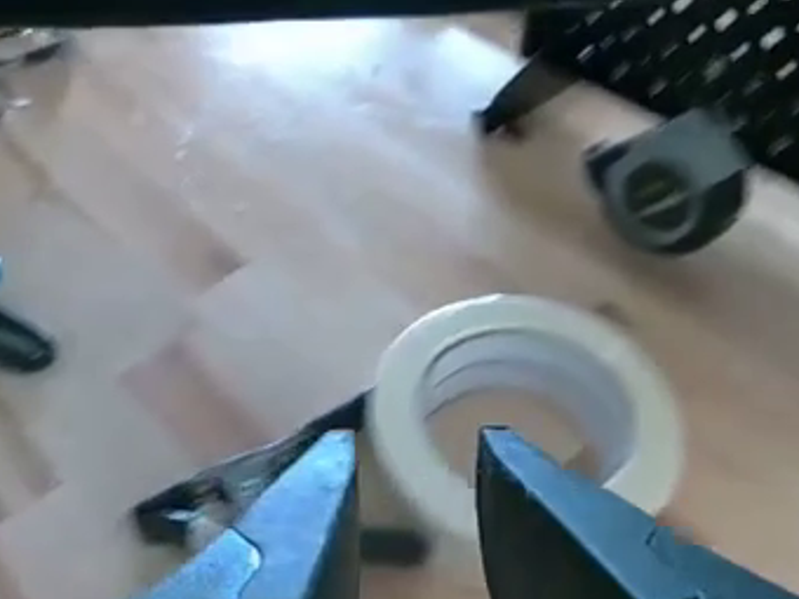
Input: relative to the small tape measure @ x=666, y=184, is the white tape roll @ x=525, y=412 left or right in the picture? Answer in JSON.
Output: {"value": "left"}
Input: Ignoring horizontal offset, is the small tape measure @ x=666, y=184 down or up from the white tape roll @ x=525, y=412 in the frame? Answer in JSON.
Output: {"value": "up"}
